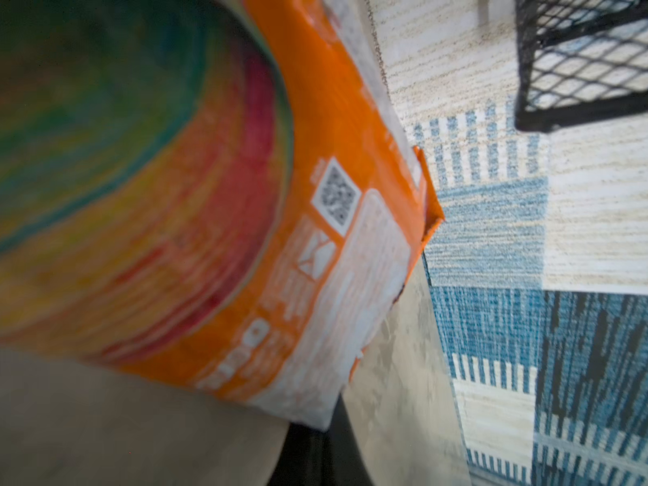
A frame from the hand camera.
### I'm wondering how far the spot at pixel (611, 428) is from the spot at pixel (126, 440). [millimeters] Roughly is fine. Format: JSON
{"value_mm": 573}

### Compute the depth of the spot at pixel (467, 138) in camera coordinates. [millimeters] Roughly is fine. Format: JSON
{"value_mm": 231}

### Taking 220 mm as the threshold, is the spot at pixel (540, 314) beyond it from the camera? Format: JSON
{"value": true}

